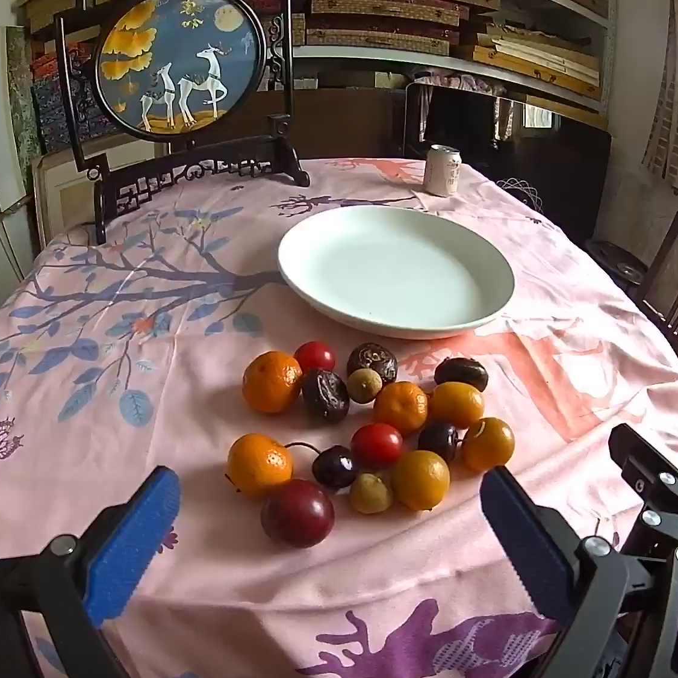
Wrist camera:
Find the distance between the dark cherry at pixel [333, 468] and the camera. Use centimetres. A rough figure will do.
around 21 cm
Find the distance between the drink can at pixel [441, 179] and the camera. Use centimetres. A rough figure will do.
around 58 cm
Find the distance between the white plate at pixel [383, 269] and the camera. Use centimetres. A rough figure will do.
around 40 cm
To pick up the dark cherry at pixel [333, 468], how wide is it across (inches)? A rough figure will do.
around 1 in
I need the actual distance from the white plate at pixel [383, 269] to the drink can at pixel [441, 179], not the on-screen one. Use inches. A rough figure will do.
around 13 in
